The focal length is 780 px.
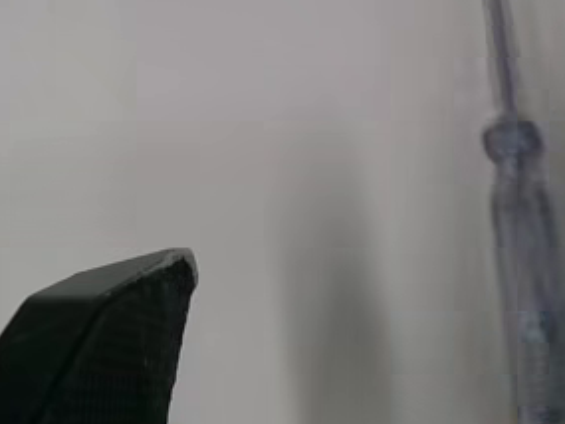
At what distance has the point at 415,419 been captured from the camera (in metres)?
0.149

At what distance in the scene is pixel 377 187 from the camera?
16.3 cm

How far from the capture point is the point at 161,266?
0.312 ft

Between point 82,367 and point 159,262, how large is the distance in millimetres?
27

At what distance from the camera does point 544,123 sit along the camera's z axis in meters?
0.162

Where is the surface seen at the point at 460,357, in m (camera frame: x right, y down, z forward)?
(0.035, 0.028, 0.151)

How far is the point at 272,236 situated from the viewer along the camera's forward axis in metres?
0.163

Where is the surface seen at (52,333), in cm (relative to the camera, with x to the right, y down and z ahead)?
(-2.0, 1.1, 7.3)

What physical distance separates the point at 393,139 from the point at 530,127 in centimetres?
2.9

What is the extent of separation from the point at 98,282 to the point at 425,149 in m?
0.096

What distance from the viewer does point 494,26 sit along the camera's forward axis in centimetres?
16.9

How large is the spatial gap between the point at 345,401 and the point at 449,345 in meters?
0.023

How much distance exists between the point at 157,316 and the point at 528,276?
0.087m

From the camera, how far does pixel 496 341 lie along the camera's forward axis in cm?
15.1

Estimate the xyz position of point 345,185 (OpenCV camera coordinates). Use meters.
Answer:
(0.014, -0.006, 0.164)

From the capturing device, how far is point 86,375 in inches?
2.81

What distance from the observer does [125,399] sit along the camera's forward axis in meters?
0.081

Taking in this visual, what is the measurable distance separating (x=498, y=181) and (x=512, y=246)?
14mm
